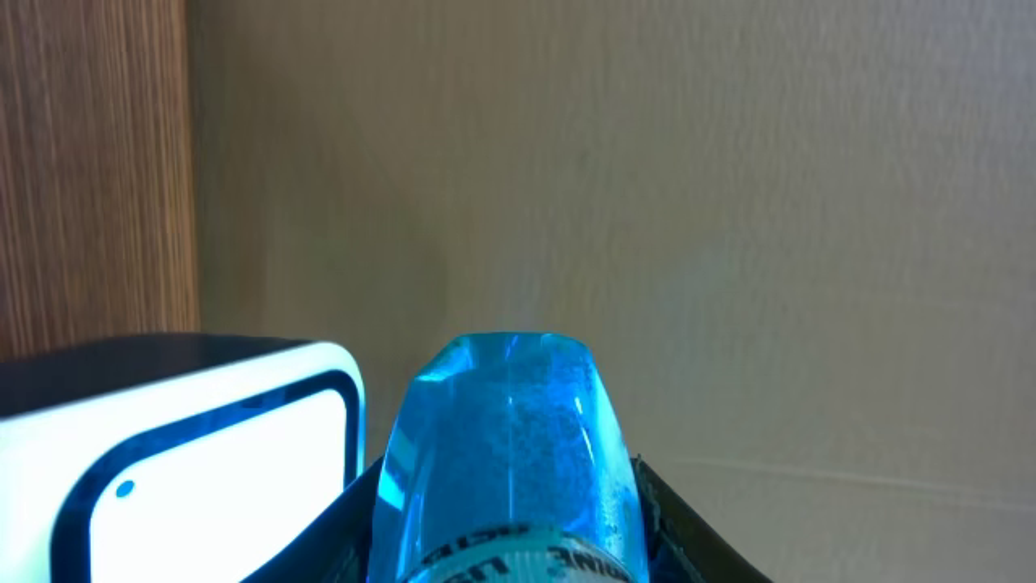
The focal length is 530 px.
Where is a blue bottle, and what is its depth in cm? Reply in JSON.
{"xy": [509, 502], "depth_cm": 7.0}
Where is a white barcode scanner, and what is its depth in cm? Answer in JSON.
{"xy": [182, 436], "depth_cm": 11.4}
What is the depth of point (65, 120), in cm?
15.8
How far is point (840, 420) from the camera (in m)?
0.231
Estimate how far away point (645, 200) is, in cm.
21.9
